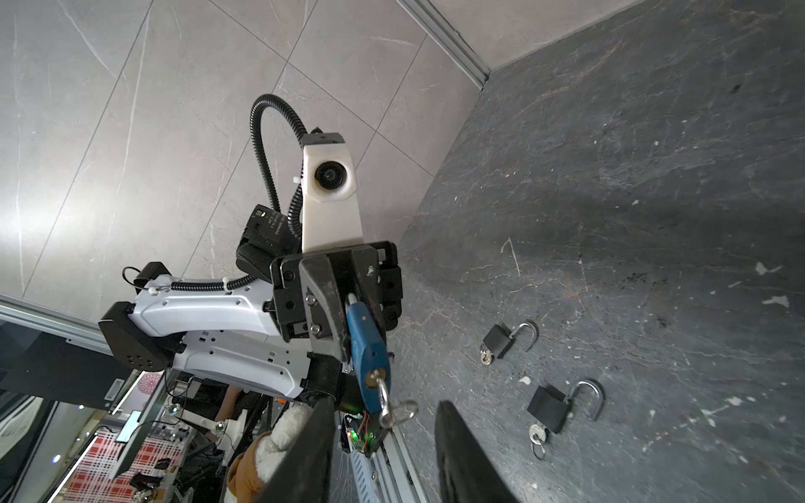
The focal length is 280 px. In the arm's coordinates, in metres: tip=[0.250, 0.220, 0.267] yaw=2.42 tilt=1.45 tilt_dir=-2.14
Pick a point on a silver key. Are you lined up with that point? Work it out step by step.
Silver key: at (383, 394)
Spot straight below the gripper: below the picture
Gap right in the picture ≈ -0.021 m
Gap up in the picture ≈ 0.019 m
Picture right, in the arm's axes = (cos(yaw), sin(yaw)) = (cos(2.42), sin(2.42)) = (-0.751, 0.661)
Picture up, in the arm's axes = (-sin(yaw), cos(yaw)) = (-0.661, -0.751)
Move = gap right × picture right + gap up × picture up = -0.021 × (-0.751, 0.661) + 0.019 × (-0.661, -0.751) = (0.003, -0.028) m
New position = tip + move = (0.250, 0.220) + (0.003, -0.028) = (0.253, 0.192) m
Distance to move = √(0.003² + (-0.028)²) = 0.028 m
Lined up (within 0.02 m)? 0.028 ≥ 0.02, so no
